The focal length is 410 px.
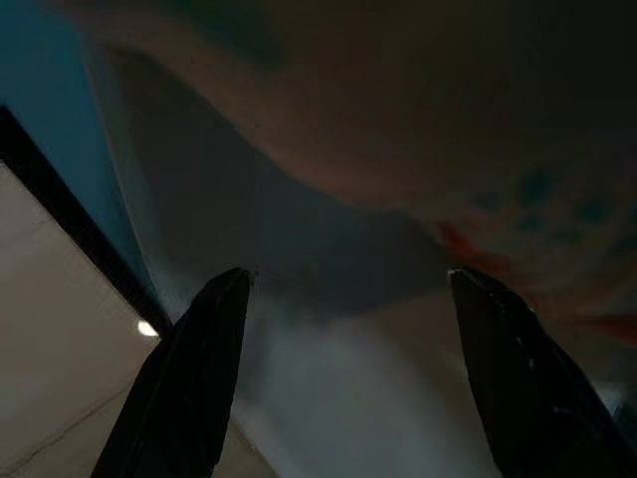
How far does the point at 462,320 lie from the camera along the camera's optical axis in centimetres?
11.0

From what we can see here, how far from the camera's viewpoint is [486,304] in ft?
0.30

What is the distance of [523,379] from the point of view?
7.7cm

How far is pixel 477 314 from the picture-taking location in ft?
0.32

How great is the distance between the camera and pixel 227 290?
0.09 meters

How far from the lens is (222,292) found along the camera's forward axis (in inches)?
3.64

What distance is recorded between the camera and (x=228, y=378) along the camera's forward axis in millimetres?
96

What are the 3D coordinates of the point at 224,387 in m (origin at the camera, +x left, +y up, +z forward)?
(0.022, -0.034, 0.091)

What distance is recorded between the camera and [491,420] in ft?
0.29

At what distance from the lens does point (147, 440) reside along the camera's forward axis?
63mm
